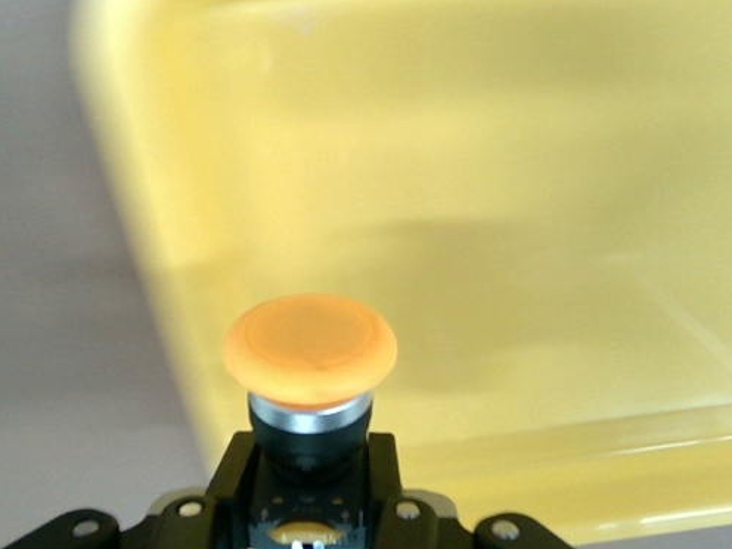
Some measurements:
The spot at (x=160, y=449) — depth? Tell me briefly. Estimated at 10.2 inches.
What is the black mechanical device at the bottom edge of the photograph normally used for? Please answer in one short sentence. It is normally used for grasping and holding objects.
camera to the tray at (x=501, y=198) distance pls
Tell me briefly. I'd estimate 8.4 inches.
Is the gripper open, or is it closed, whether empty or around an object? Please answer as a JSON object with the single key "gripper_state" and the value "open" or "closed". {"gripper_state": "closed"}
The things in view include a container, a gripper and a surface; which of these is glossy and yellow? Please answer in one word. Container
